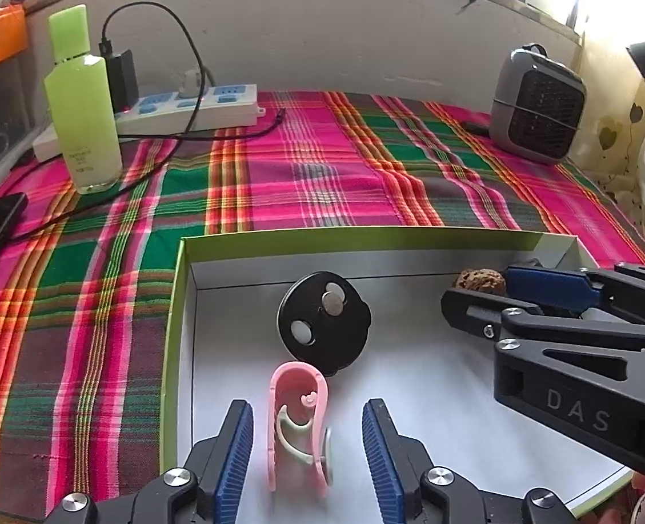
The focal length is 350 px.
Along the viewing direction, how far away is the surface at (343, 52) (millimeters)?
Answer: 469mm.
Along the viewing direction, how far away is the surface at (441, 224) (millimeters)?
Answer: 236mm.
Along the viewing direction, how far away is the surface at (571, 100) (millimeters)?
Answer: 305mm.
Along the viewing direction, how far away is the surface at (148, 39) (millimeters)?
Answer: 388mm.
Along the viewing direction, how far away is the surface at (249, 236) (millimeters)?
Answer: 156mm.
